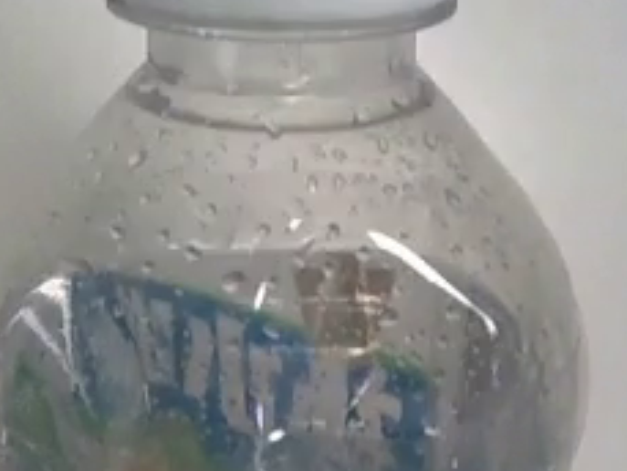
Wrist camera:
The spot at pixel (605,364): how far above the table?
0.0cm
